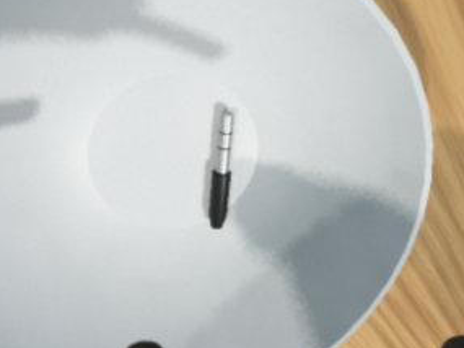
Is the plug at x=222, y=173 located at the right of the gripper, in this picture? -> no
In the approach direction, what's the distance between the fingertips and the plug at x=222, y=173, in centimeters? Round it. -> about 10 cm
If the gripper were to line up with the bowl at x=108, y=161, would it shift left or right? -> left
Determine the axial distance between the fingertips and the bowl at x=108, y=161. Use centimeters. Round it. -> about 9 cm
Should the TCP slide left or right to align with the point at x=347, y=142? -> right
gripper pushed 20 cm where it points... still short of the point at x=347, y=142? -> no
